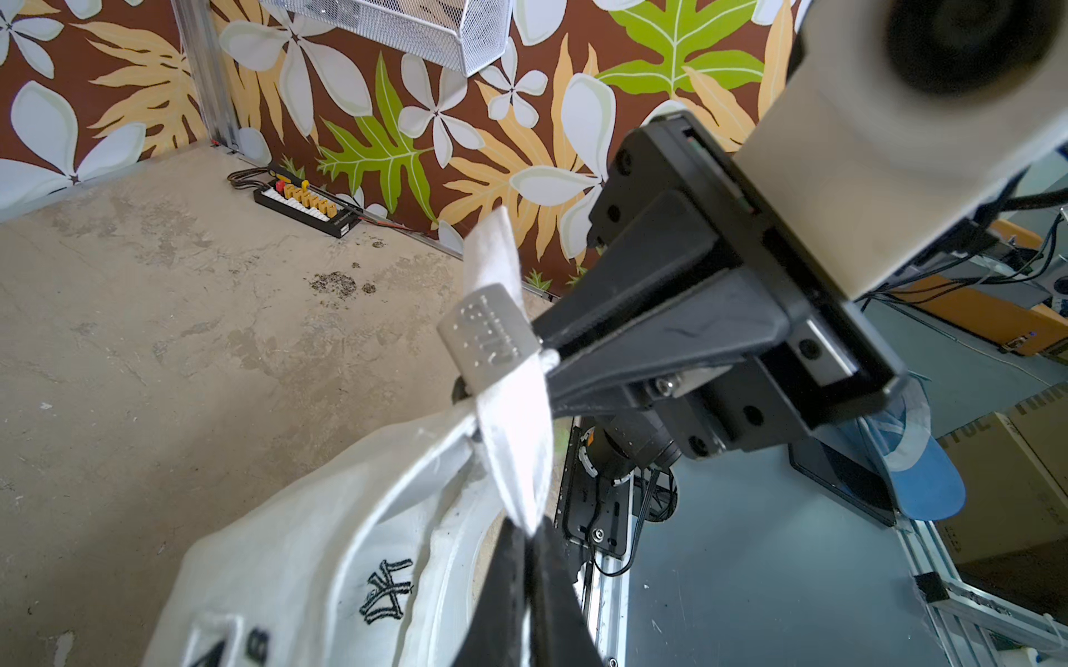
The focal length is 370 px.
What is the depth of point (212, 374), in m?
0.390
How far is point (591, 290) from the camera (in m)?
0.097
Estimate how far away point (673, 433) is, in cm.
14.5
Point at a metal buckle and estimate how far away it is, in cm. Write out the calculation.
Position in the image: (490, 341)
Edges: (460, 301), (509, 373)
Span in the image = sqrt((509 - 460)**2 + (373 - 301)**2) = 87 px
Real span ~ 2.1 cm
Distance = focal length * real span / span in the image = 370 * 2.1 / 87 = 8.9 cm
